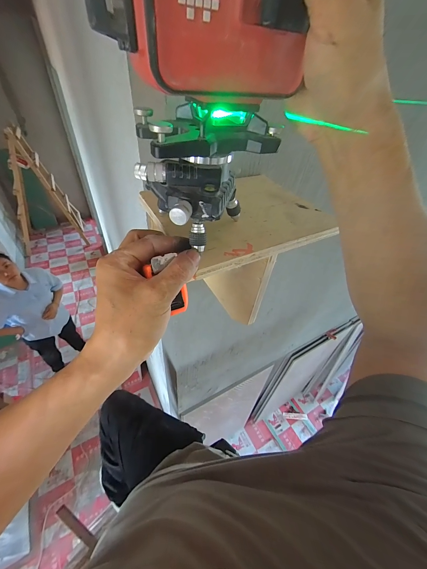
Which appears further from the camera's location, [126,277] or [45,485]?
[45,485]

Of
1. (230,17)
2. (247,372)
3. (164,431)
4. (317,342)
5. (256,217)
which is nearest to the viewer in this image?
(230,17)

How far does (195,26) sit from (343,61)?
0.093 metres

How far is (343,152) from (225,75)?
0.113 metres

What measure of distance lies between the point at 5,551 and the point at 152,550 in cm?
191.8

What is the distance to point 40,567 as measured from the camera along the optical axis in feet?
4.561

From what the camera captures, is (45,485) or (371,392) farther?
(45,485)

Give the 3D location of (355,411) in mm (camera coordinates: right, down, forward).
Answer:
(142, 127, 228)

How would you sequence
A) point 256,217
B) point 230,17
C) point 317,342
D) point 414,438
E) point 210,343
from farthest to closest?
point 317,342 → point 210,343 → point 256,217 → point 414,438 → point 230,17

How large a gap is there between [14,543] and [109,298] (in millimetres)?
2160

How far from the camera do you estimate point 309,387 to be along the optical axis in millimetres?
2178

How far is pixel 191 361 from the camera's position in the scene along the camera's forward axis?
0.784 m

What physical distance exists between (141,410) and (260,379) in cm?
90.6

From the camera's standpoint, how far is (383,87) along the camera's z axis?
0.507 ft

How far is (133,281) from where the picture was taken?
19.3cm

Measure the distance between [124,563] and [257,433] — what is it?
2219 millimetres

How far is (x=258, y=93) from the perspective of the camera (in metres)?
0.163

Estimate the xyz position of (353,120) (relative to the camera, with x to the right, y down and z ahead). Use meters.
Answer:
(0.103, -0.121, 0.168)

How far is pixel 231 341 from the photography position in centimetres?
82.8

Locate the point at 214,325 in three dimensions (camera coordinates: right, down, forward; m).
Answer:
(0.003, 0.125, 0.704)

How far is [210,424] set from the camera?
53.90 inches

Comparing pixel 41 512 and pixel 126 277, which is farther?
pixel 41 512

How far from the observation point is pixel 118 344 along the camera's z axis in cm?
18.2
